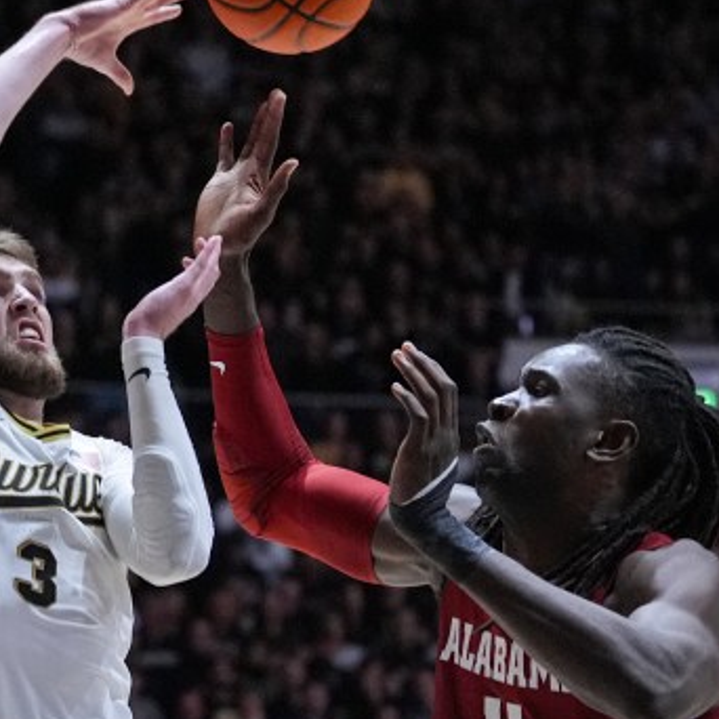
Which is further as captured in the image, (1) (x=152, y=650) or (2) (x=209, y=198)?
(1) (x=152, y=650)

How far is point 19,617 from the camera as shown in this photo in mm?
4442

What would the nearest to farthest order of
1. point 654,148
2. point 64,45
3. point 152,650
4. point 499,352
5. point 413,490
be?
1. point 413,490
2. point 64,45
3. point 152,650
4. point 499,352
5. point 654,148

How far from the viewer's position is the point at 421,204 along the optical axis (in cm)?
1788

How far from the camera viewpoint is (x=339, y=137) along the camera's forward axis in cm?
1829

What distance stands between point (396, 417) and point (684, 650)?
11749 mm

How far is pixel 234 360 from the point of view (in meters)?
5.12

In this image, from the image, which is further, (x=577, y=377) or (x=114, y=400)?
(x=114, y=400)

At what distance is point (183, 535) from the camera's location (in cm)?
439

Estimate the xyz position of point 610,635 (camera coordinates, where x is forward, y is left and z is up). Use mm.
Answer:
(3848, -412, -453)

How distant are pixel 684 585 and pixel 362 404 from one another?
36.7 ft

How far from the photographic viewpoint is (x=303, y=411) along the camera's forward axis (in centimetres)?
1510

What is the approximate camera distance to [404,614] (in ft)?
46.3

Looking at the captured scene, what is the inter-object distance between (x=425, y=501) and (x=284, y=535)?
112 centimetres

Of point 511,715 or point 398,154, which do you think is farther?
point 398,154

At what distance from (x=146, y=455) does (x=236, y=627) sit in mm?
9309

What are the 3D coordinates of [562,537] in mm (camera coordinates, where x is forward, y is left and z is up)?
(4387, -379, -332)

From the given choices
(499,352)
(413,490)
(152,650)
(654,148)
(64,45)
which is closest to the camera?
(413,490)

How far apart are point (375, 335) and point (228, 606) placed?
10.4ft

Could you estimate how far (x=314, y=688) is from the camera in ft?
43.0

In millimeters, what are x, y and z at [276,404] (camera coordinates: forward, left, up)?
(5157, 182, -99)

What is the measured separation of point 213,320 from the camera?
5.13 metres

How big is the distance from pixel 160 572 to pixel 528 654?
0.79 metres
